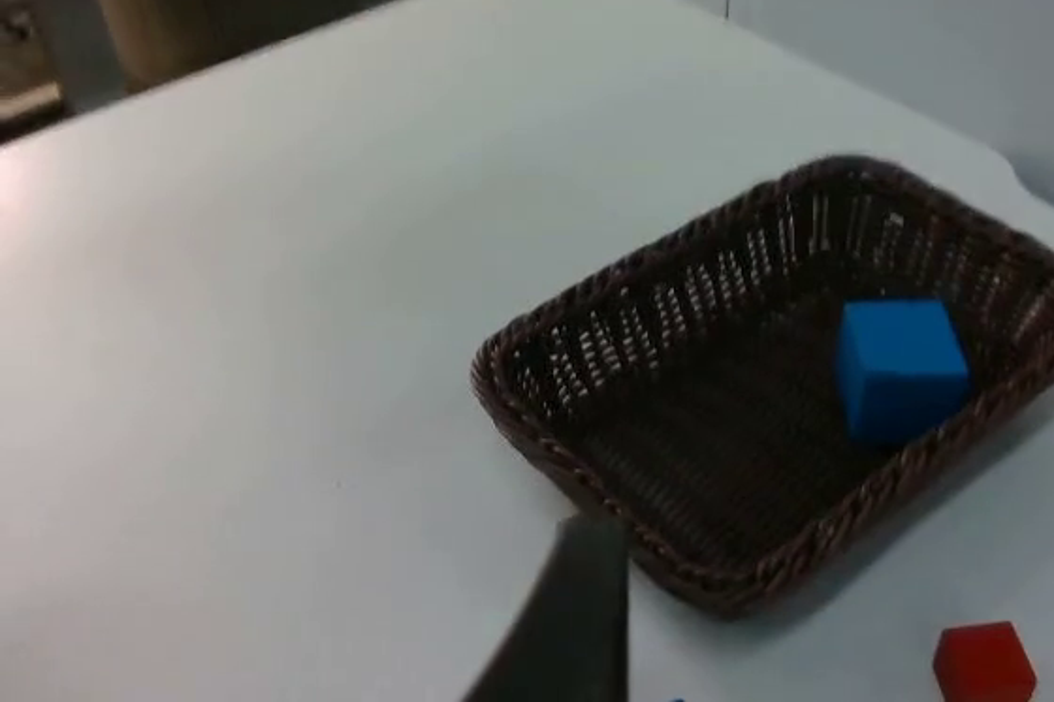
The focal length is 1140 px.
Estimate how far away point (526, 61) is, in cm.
90.7
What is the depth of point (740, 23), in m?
0.940
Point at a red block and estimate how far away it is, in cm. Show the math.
Pixel: (981, 669)
Edge pixels: (934, 661), (1030, 661)
Size in the image = 1030 - 934 = 96 px
Actual size ~ 3.8 cm
Depth = focal length * actual size / size in the image = 1140 * 3.8 / 96 = 45.1 cm
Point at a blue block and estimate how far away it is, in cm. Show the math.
Pixel: (900, 366)
Edge pixels: (836, 373), (970, 373)
Size in the image = 970 - 836 = 134 px
Actual size ~ 6.9 cm
Depth = focal length * actual size / size in the image = 1140 * 6.9 / 134 = 58.7 cm
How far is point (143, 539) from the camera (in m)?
0.552
